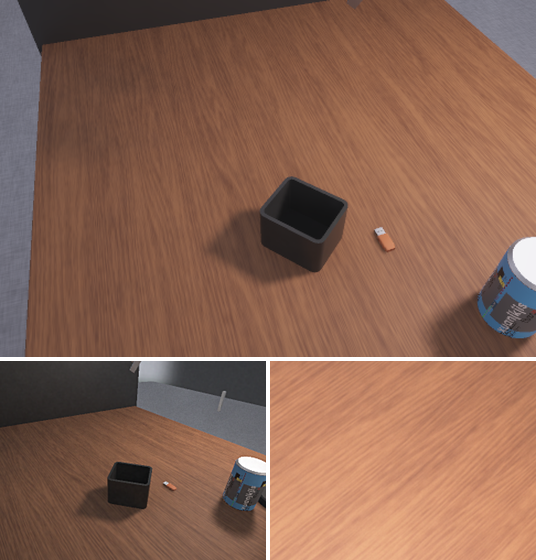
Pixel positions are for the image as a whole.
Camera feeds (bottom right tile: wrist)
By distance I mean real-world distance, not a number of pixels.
pixel <475, 372>–pixel <401, 404> distance ... 11 centimetres
pixel <373, 442> / pixel <348, 556> distance ... 13 centimetres
pixel <475, 372> depth estimate ... 43 centimetres
deeper of pixel <462, 416> and pixel <348, 556> ... pixel <462, 416>
camera-to-pixel <354, 476> distance ... 37 centimetres
pixel <517, 543> camera distance ... 41 centimetres
pixel <462, 416> distance from pixel <354, 476> ... 16 centimetres
pixel <373, 442> camera range ... 38 centimetres
